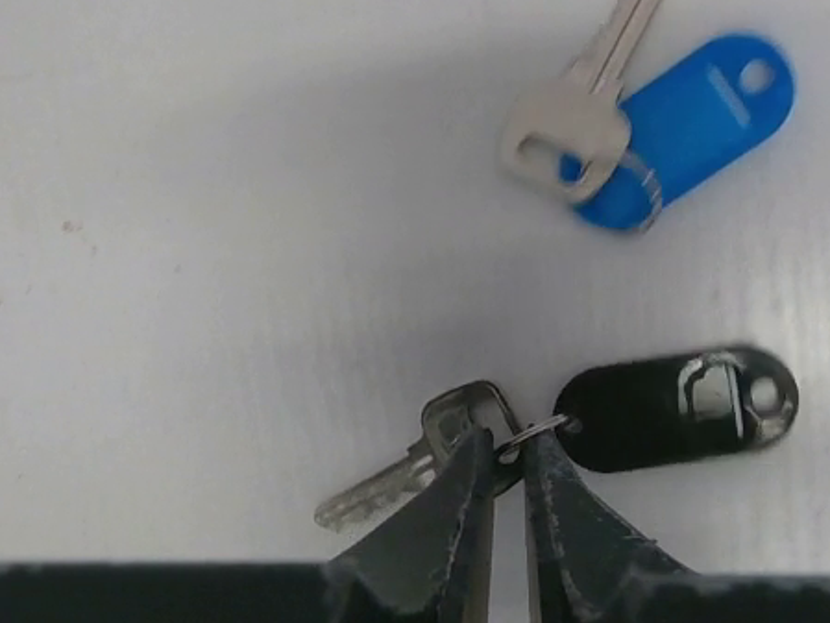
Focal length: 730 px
> Pushing the black-tagged key at (675, 409) from its right side in the image, would it travel toward the middle or the edge of the photo?
1) the middle 2) the edge
1
> If the black-tagged key at (675, 409) were nudged slightly to the left from the camera's view, would the black-tagged key at (675, 409) and the small silver key at (450, 415) end up closer together or further apart?
1) further apart 2) closer together
2
> Is it accurate to tell a viewer of this photo that the small silver key at (450, 415) sits on the right side of the blue-headed key at (708, 109)?
1) yes 2) no
2
> The blue-headed key at (708, 109) would linger in the frame longest under a pan in which direction, right or left?
1) right 2) left
1
